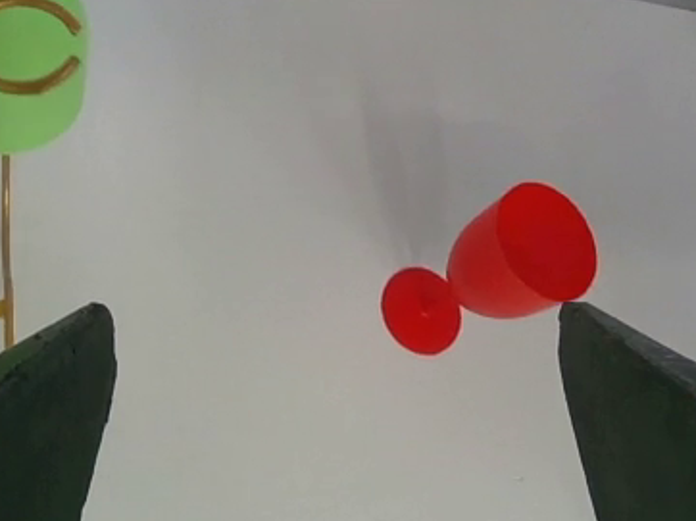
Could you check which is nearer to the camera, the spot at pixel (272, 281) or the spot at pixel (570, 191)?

spot at pixel (272, 281)

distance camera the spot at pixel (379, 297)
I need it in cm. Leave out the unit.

61.9

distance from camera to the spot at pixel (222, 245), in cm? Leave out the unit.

57.9

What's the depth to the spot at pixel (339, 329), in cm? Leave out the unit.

59.5

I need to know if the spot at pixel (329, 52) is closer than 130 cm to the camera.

Yes.

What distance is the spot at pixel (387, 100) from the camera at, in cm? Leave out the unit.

69.0

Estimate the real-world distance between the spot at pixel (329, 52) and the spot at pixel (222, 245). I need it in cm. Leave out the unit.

22.2

